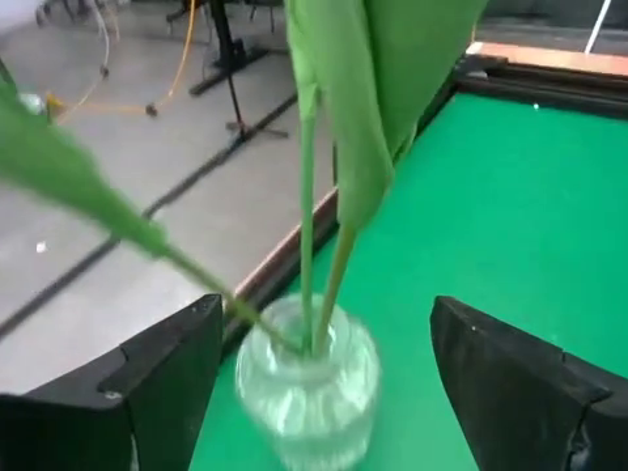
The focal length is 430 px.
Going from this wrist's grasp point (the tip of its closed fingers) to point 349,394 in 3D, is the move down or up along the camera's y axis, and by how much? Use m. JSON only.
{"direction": "down", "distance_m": 0.050}

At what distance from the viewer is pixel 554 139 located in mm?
459

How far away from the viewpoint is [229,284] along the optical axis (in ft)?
4.789

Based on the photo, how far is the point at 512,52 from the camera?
623mm

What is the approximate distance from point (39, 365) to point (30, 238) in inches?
28.02

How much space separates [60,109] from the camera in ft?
8.698

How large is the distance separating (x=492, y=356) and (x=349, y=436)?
13.3cm

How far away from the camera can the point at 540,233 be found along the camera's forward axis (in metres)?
0.362

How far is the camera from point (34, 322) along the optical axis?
143.4 cm

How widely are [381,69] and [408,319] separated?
25.7cm

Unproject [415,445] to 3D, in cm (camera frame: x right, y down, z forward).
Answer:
(5.9, 12.3, 24.9)

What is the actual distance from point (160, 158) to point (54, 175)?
2.189 meters

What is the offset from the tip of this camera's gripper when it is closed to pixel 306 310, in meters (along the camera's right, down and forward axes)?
(-0.008, 0.013, 0.075)

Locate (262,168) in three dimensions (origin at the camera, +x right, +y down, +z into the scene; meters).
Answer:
(-0.241, -0.311, 1.962)

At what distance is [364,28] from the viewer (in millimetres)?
72

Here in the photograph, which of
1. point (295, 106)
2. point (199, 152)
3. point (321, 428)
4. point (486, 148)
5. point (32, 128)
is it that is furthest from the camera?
point (295, 106)

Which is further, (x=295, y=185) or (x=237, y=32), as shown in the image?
(x=237, y=32)

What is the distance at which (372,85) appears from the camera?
78mm

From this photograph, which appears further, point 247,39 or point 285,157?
point 247,39

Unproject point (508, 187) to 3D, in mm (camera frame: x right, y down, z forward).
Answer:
(182, -45, 409)

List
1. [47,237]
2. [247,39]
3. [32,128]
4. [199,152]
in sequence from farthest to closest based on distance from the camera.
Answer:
[247,39]
[199,152]
[47,237]
[32,128]

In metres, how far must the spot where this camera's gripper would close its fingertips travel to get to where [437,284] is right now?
0.241

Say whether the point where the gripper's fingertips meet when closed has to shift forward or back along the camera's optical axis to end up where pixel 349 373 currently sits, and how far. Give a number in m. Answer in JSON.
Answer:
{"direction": "forward", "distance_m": 0.079}

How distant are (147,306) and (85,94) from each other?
6.627 feet

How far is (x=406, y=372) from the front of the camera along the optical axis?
28.2cm

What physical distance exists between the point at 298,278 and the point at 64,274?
1.570 m

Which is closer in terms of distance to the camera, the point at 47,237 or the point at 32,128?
the point at 32,128
